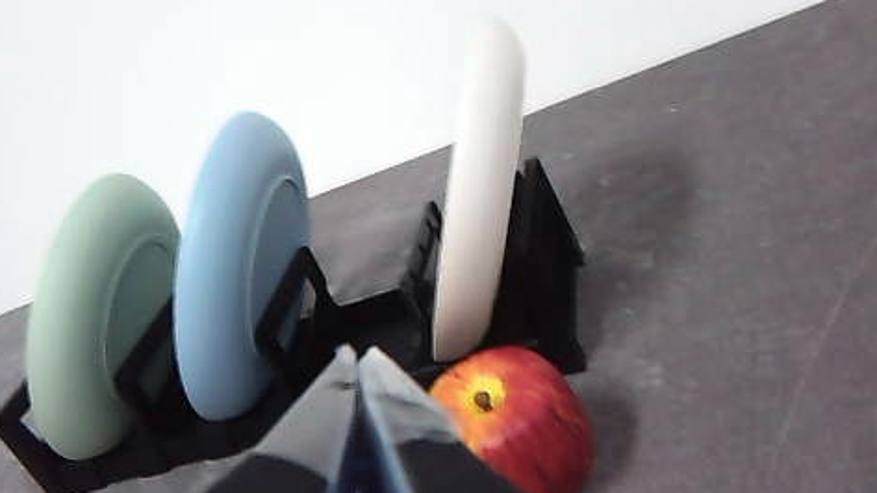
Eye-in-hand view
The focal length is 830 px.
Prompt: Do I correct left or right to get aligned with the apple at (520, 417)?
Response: right

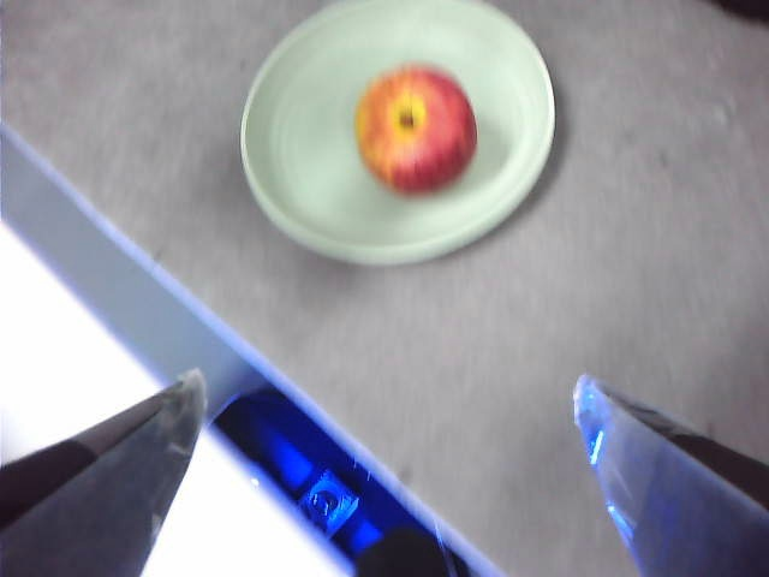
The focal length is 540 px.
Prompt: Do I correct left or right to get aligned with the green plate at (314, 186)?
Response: left

